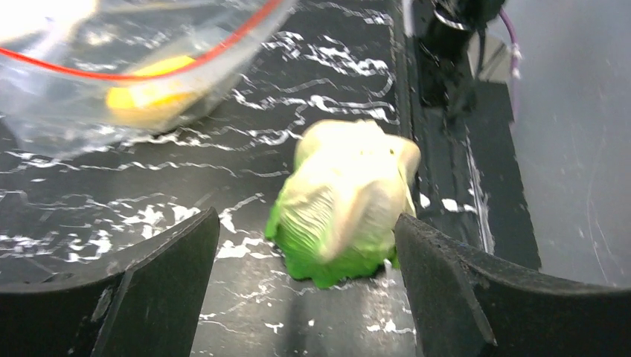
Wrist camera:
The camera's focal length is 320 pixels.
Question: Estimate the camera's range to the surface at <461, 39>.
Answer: about 0.389 metres

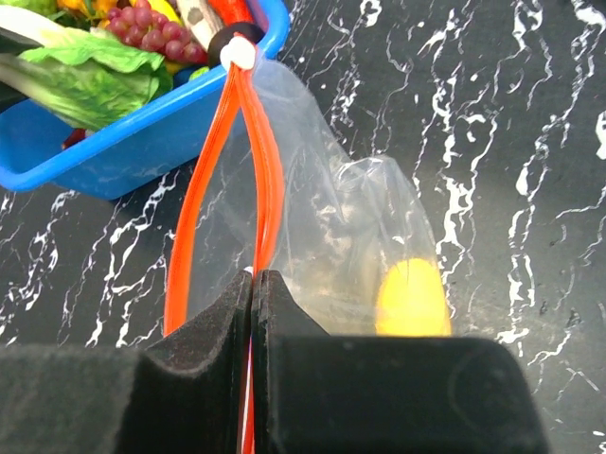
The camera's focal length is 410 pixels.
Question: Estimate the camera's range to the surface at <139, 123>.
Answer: about 0.345 metres

